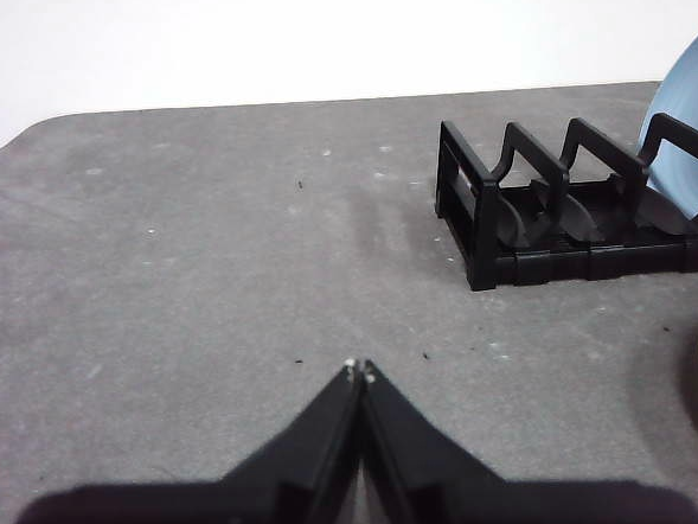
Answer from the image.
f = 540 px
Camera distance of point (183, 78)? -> ~722 mm
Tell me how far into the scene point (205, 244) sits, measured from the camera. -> ~423 mm
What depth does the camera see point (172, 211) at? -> ~474 mm
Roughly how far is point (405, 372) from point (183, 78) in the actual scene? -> ~579 mm
